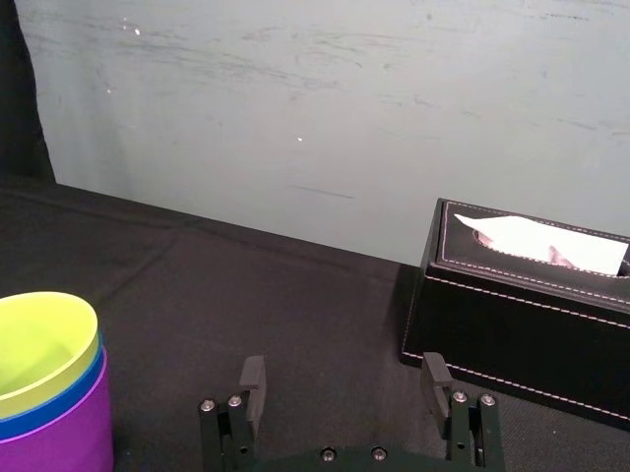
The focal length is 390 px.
What's the z-distance of the surface at [359, 211] from the camera? [inches] Reply in plain English.

Seen from the camera, the surface at [359, 211] lies at a depth of 28 in.

Checking: how far is the surface at [359, 211] from the surface at [611, 115]? [inches] Reply in plain English.

In the real scene, the surface at [359, 211] and the surface at [611, 115] are separated by 15 in, point to point.

Hey, which is nearer the camera, the surface at [611, 115] or the surface at [157, 293]? Reply in plain English.

Of the surface at [611, 115] and the surface at [157, 293], nearest the camera position is the surface at [157, 293].

Estimate the camera's range to the surface at [110, 361]. [inches] Reply in plain English.

Looking through the camera, the surface at [110, 361] is about 11 in away.

The surface at [304, 348] nearer to the lens than the surface at [95, 370]? True or false?

false

